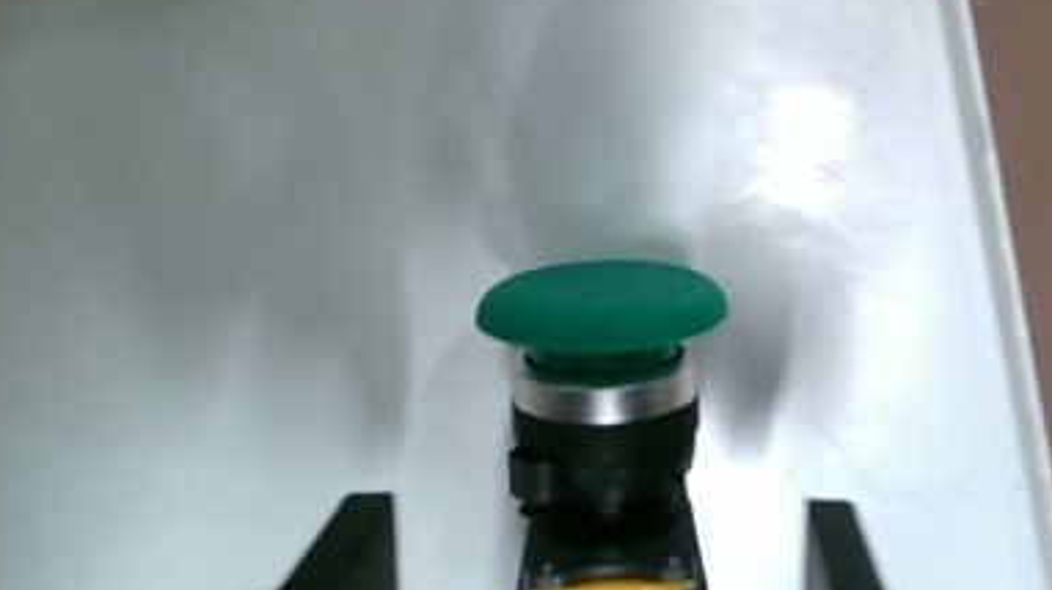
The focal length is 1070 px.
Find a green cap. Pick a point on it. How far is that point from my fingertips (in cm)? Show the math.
Where the fingertips would meet: at (606, 552), depth ≈ 16.4 cm
Green cap: at (593, 323), depth ≈ 17.5 cm
Ahead = object depth - fingertip depth = 17.5 - 16.4 = 1.1 cm
Right of the fingertips ≈ -0.3 cm
Down from the fingertips ≈ -3.4 cm
Total distance = sqrt(ahead^2 + right^2 + down^2) = sqrt(1.1^2 + (-0.3)^2 + (-3.4)^2) = 3.6 cm
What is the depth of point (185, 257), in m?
0.20
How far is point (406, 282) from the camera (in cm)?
20.2
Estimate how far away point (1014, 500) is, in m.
0.22
